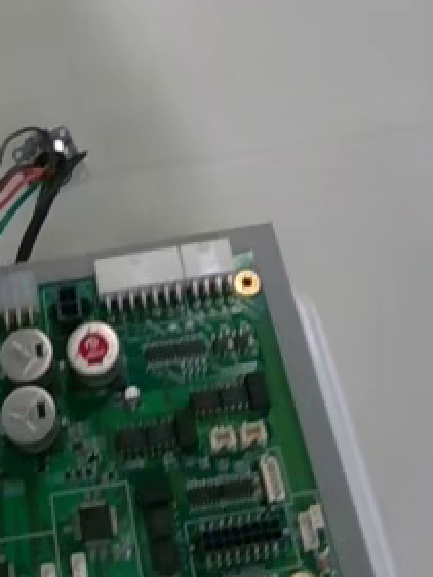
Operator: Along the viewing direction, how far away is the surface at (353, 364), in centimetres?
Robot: 44.7
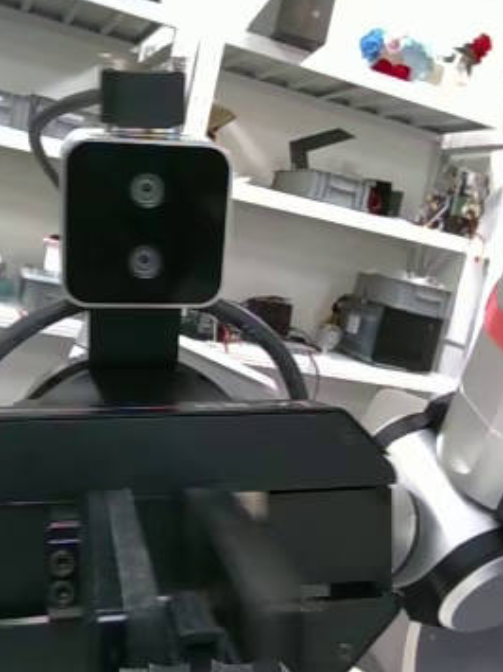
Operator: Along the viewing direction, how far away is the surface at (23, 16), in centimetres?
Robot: 267.2
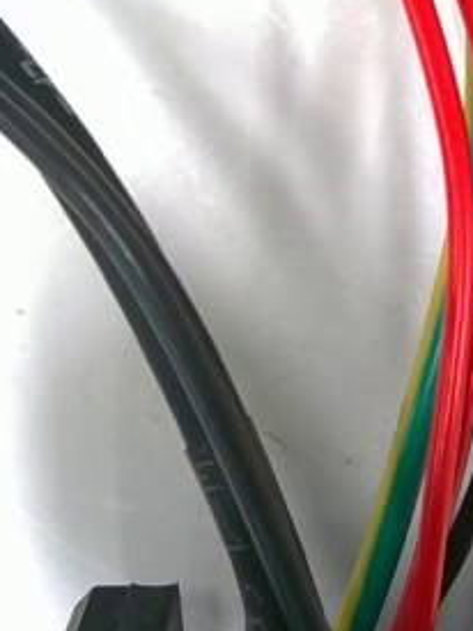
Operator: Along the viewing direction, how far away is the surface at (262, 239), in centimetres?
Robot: 8.9
